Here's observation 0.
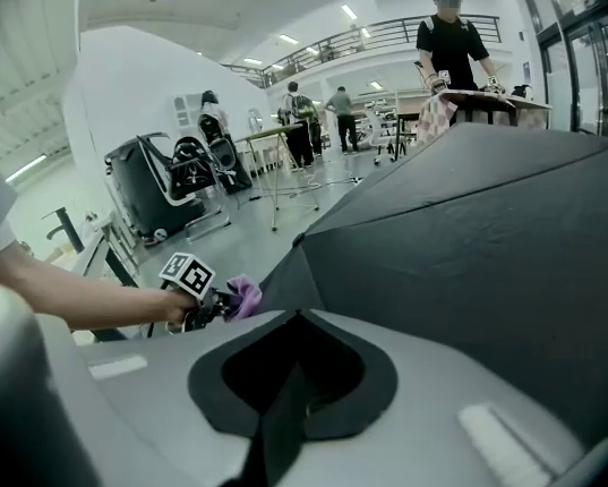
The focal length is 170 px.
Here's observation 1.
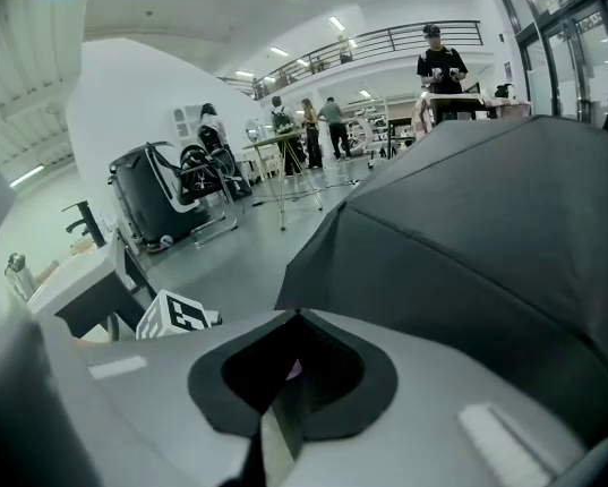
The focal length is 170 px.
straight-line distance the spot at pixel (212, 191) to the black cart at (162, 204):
65 cm.
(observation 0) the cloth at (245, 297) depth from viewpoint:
42 cm.
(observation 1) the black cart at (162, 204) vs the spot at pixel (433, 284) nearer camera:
The spot at pixel (433, 284).
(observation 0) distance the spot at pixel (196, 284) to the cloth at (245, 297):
15 cm.
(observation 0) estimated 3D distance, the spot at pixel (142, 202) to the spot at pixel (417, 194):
204 cm.
